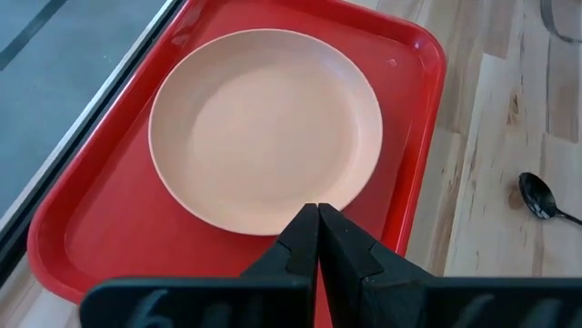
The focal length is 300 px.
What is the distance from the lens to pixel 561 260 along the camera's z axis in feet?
1.036

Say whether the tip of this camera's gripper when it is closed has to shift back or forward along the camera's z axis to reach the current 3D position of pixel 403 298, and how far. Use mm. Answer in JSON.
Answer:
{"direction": "back", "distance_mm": 66}

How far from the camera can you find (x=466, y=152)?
0.359 metres

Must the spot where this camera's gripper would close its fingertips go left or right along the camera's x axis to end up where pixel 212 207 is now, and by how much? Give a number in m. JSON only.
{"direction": "left", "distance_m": 0.092}

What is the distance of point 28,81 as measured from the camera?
134.0 cm

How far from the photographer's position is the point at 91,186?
1.048 feet

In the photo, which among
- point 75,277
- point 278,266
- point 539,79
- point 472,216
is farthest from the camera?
point 539,79

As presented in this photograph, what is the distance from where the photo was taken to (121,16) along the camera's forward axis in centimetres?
149.2

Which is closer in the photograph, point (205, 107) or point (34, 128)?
point (205, 107)

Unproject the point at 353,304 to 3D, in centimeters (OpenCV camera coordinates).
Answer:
(1.4, 3.1, 6.6)

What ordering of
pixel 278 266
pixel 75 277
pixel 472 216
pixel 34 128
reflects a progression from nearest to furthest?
pixel 278 266 < pixel 75 277 < pixel 472 216 < pixel 34 128

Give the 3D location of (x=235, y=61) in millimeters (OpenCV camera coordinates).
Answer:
(-72, -132, 370)

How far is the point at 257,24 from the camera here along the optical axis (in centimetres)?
41.7

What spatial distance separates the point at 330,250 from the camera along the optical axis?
0.083 meters

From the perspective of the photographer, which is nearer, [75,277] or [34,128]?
[75,277]

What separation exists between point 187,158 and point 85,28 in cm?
160.9

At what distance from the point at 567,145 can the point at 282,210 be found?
37.1 centimetres

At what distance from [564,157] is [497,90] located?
114 millimetres

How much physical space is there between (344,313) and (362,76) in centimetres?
31.1

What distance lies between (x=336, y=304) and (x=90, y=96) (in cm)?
159.1

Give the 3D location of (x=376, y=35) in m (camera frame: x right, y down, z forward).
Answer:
(0.120, -0.186, 0.418)

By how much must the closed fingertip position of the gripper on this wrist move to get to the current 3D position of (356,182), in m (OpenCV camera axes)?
(0.055, -0.003, 0.196)

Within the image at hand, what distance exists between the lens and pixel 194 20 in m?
0.402

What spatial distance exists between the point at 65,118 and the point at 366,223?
1.472m

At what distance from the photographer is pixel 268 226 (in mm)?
289

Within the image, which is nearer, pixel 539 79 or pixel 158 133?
pixel 158 133

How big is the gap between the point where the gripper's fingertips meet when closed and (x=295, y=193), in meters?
0.212
